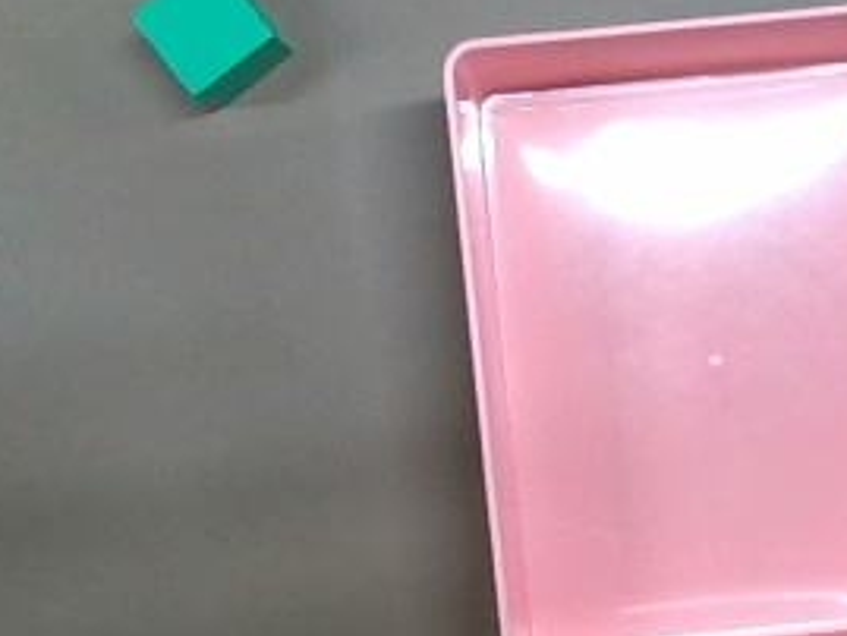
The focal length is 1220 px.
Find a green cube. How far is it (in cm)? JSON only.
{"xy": [206, 29], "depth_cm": 57.0}
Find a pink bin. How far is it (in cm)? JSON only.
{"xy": [738, 272], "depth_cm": 63.0}
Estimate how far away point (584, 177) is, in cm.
62.4
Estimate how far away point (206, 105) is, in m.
0.621
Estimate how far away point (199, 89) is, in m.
0.577
